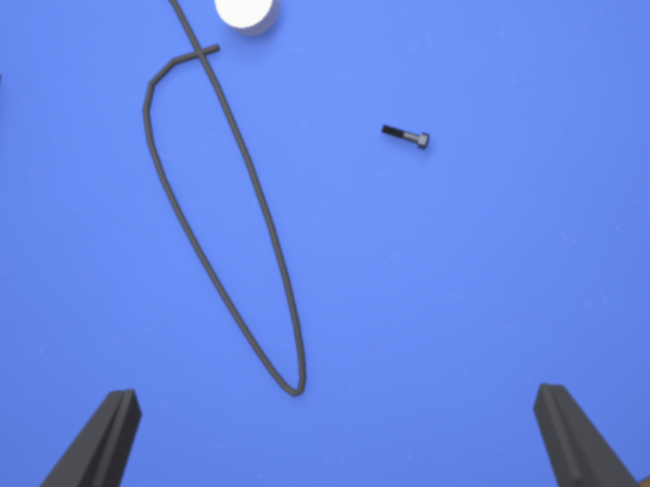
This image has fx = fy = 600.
Work out whether the spot at (136, 25) or the spot at (646, 244) is the more distant one.
The spot at (136, 25)
Depth of the cap @ (247, 2) from the viewer? Round it.
0.33 meters
What's the camera's distance to the spot at (113, 132)? Round it.
0.36 meters
How far is the bolt @ (407, 136) from me, looking through this camera? Round it.
0.31 meters
How far away does the spot at (188, 93) sit from the point where this was shot? Round it.
0.35 meters
camera to the spot at (7, 268) distance pls
Round it.
0.38 meters
What is the depth value of the spot at (296, 303)? Round it.
0.33 meters
what depth is the spot at (421, 177) at
Round it.
0.32 meters
